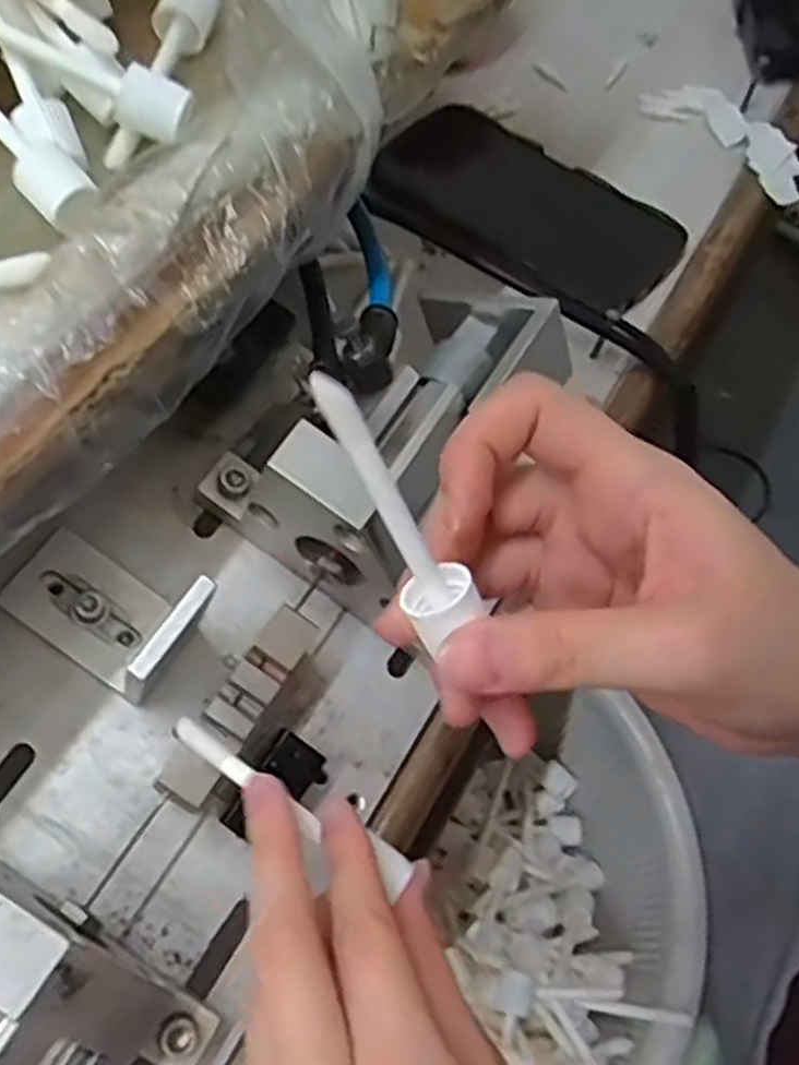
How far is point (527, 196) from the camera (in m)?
0.465
